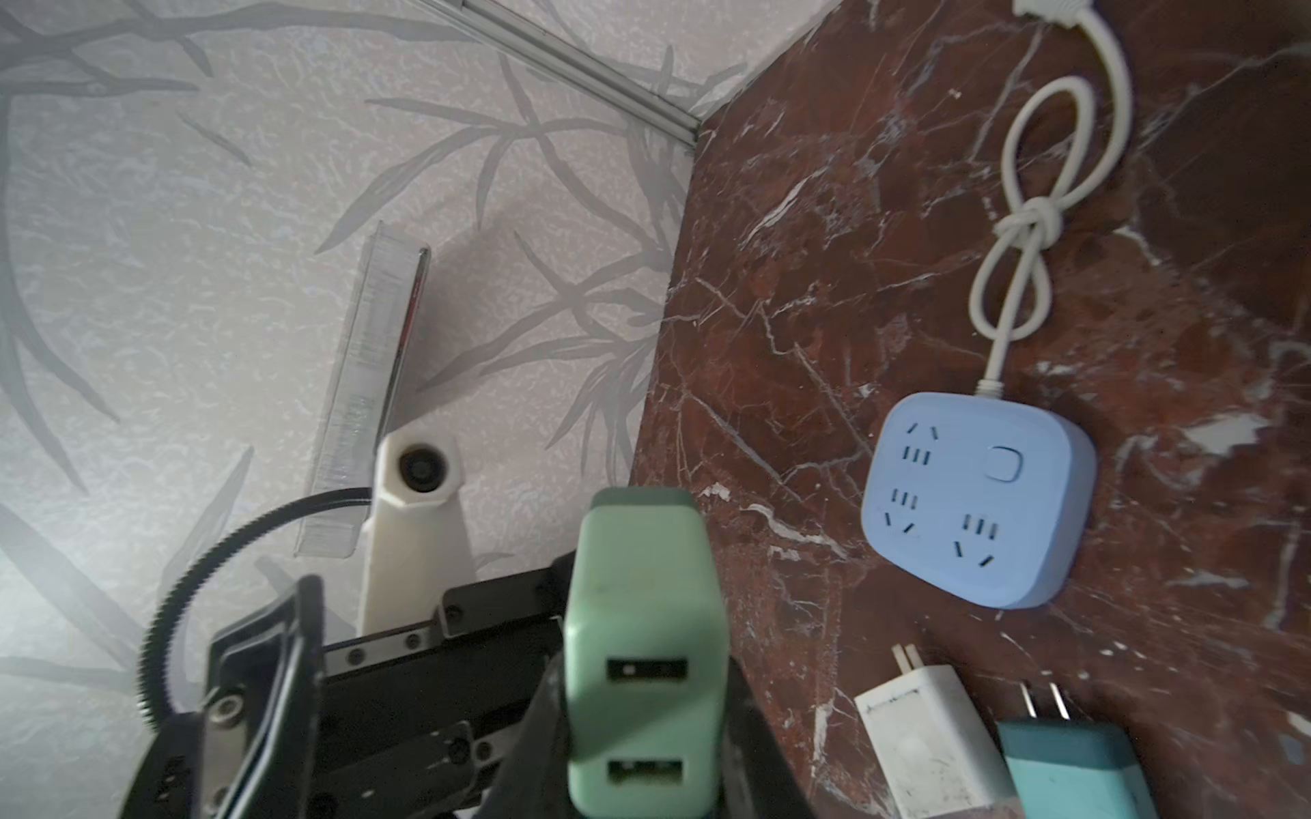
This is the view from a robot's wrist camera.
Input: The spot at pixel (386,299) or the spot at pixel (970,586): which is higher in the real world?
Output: spot at pixel (386,299)
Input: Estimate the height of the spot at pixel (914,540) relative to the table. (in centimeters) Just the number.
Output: 3.0
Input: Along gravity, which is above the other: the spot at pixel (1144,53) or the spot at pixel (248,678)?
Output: spot at pixel (248,678)
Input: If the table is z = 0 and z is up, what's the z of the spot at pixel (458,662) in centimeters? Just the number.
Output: 26.3
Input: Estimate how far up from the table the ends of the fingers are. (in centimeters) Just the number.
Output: 24.6
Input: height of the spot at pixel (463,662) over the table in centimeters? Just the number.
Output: 26.1
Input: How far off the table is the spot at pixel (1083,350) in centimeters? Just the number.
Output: 0.0
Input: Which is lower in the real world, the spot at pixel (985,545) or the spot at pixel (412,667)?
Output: spot at pixel (985,545)
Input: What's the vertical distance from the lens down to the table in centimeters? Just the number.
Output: 29.4
